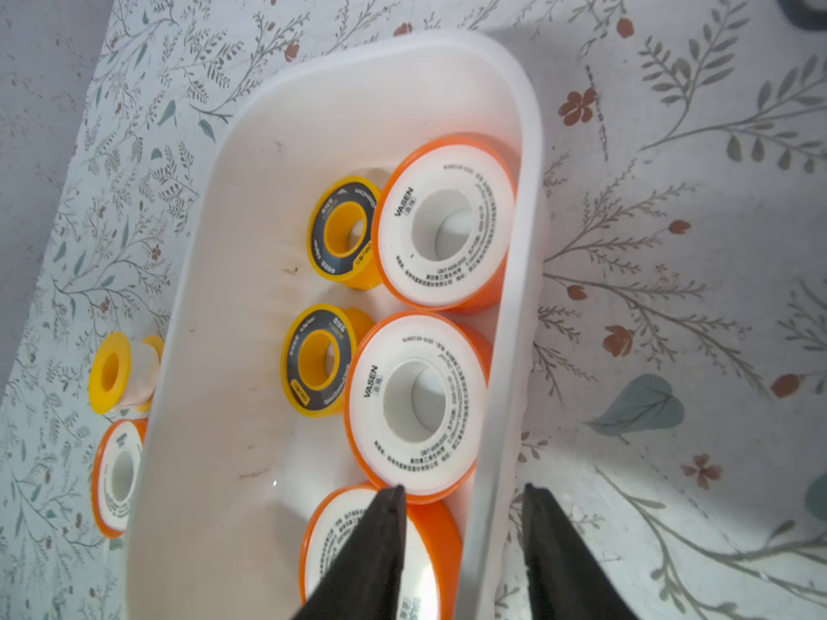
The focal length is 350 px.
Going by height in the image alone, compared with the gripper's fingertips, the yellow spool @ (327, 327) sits higher.
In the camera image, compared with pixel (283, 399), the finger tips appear lower.
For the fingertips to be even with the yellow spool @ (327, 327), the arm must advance 98 millimetres.
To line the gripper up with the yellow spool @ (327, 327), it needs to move 71 millimetres left.
